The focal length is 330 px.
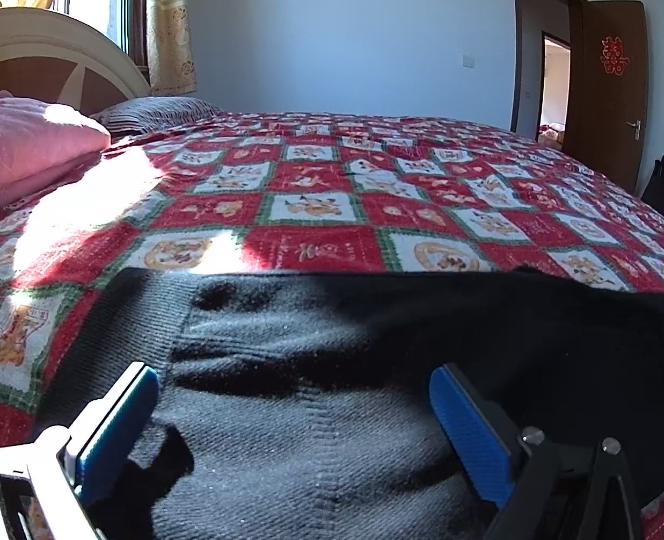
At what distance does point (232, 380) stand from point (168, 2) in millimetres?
2048

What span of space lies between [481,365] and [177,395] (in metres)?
0.133

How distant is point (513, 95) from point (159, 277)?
9.451 feet

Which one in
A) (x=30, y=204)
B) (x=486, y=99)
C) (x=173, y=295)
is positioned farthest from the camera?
(x=486, y=99)

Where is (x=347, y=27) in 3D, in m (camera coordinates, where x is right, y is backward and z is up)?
(0.166, -1.852, 1.698)

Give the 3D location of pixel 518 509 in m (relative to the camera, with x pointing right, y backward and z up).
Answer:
(0.042, -0.048, -0.050)

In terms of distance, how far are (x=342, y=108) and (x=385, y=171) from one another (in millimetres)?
2002

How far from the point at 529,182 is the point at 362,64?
78.30 inches

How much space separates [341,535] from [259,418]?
57mm

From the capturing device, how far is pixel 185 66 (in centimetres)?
144.2

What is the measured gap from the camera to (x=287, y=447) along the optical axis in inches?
4.19

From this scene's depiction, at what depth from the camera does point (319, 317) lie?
0.154 metres

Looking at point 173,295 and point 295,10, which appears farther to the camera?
point 295,10

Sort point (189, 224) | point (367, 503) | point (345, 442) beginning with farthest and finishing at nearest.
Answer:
point (189, 224)
point (345, 442)
point (367, 503)

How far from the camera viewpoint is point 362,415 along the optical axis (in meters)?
0.122

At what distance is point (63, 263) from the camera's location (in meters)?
0.199

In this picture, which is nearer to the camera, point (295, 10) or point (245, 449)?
point (245, 449)

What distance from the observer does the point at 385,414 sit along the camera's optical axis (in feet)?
0.402

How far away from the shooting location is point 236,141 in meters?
0.620

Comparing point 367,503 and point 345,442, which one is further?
point 345,442

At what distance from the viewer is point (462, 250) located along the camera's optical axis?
0.841ft

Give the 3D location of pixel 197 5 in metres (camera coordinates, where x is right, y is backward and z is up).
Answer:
(-0.888, -1.644, 1.925)

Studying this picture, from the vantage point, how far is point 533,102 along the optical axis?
136.16 inches
